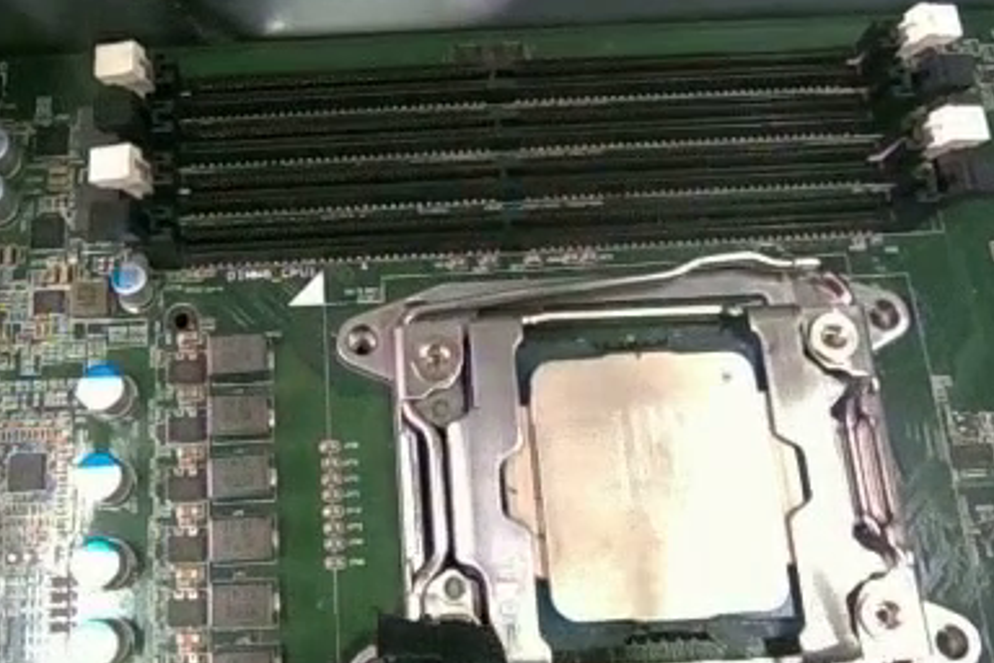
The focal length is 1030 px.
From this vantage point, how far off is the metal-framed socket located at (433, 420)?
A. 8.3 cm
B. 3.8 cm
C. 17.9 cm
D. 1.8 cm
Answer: C
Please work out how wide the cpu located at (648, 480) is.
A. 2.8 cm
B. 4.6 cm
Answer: B
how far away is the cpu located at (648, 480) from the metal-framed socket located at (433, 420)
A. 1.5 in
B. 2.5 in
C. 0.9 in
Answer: A
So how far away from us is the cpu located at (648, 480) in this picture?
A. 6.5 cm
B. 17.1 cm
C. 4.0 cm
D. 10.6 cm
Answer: B
